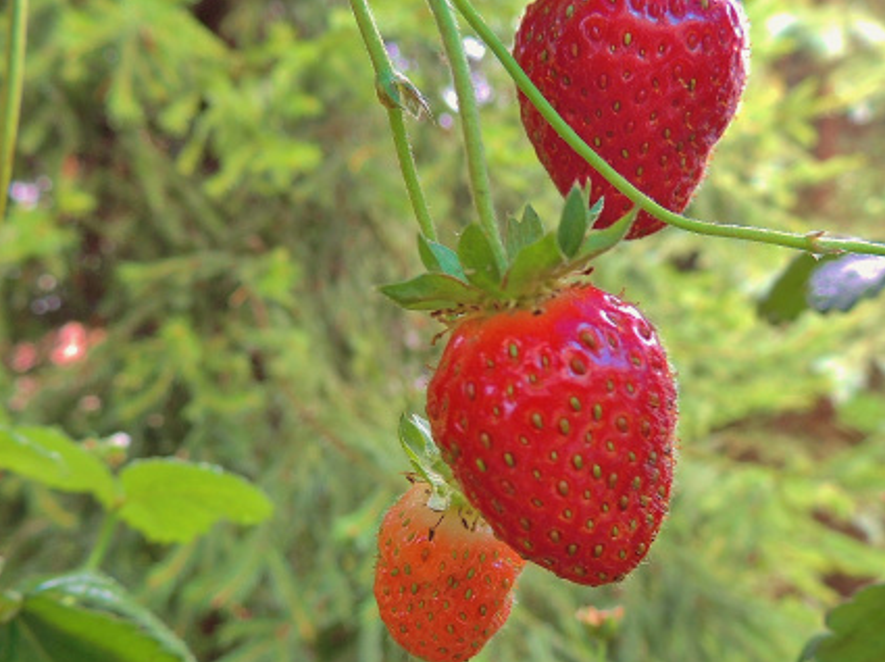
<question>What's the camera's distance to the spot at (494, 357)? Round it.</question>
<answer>Approximately 12 centimetres.</answer>
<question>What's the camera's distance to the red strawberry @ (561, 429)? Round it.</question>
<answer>Approximately 13 centimetres.</answer>
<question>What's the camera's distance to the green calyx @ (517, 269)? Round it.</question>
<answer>Approximately 12 centimetres.</answer>
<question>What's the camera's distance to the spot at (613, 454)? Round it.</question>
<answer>Approximately 13 centimetres.</answer>
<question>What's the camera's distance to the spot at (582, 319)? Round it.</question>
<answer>Approximately 13 centimetres.</answer>
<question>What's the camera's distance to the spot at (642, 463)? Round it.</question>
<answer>Approximately 13 centimetres.</answer>
